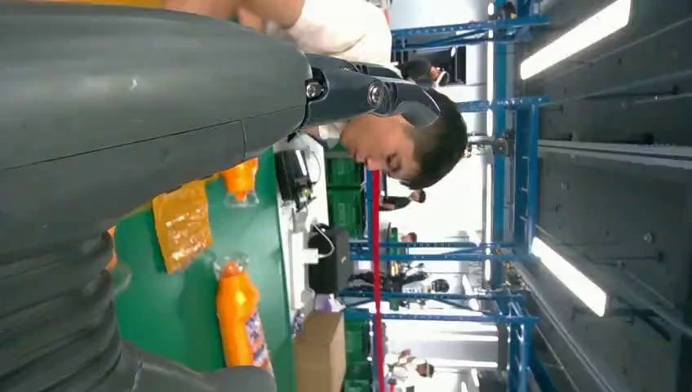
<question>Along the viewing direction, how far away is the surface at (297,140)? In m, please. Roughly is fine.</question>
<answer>1.03 meters</answer>
